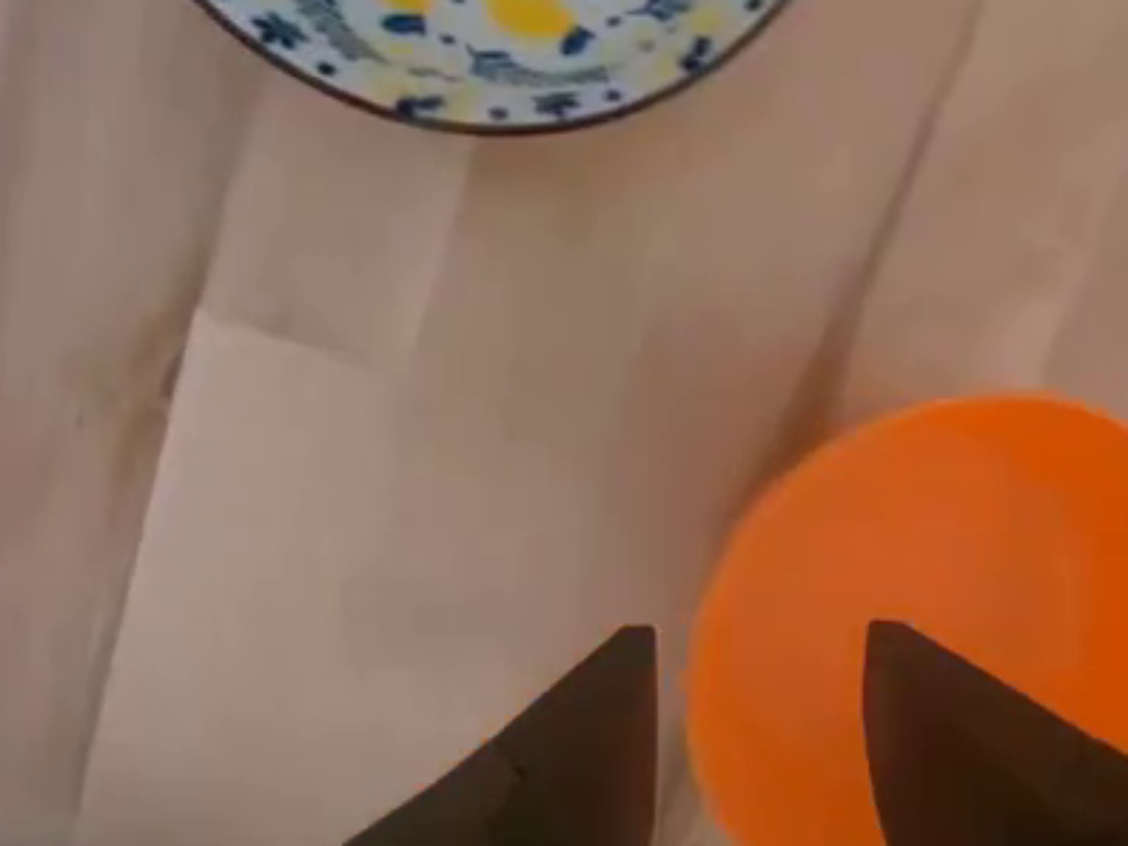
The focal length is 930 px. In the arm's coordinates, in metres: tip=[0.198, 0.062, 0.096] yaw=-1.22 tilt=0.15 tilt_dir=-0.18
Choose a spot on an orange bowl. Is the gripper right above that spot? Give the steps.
Orange bowl: pixel (1001, 542)
Where the gripper would land: (687, 479)
Offset right in the picture: about 0.076 m
Offset up in the picture: about -0.016 m
Picture right, in the arm's axes = (cos(yaw), sin(yaw)) = (cos(-1.22), sin(-1.22)) = (0.344, -0.939)
Picture up, in the arm's axes = (-sin(yaw), cos(yaw)) = (0.939, 0.344)
Move = offset right * picture right + offset up * picture up = 0.076 * (0.344, -0.939) + (-0.016) * (0.939, 0.344) = (0.011, -0.077) m
Target = tip + move = (0.198, 0.062) + (0.011, -0.077) = (0.209, -0.015) m
Length of the move = sqrt(0.011^2 + (-0.077)^2) = 0.078 m
Lined up (within 0.02 m)? 0.078 >= 0.02, so no
